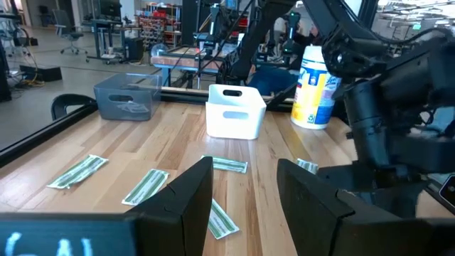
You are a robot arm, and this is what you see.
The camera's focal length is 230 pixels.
- find the forward offset of the strip at pixel 152,181 from the fingertips along the gripper's pointing direction
Measure in cm. Tell me briefly.
- 22.5 cm forward.
- can u tell if the strip at pixel 152,181 is left or right of gripper
Tell me briefly.
- The answer is left.
- Is it an upward or downward move in the gripper's image to point at the strip at pixel 152,181? Tell me briefly.
- Move down in the image.
